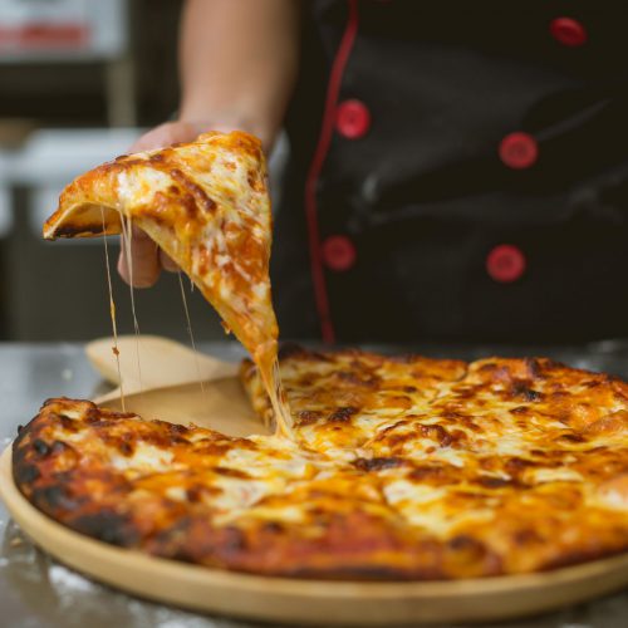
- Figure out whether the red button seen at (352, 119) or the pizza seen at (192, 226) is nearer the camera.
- Should be the pizza.
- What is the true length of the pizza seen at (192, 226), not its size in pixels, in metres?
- Probably 0.140 m.
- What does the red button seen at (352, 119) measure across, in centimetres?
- Approximately 2.1 cm.
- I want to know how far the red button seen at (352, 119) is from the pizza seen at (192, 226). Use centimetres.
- 25.2 cm
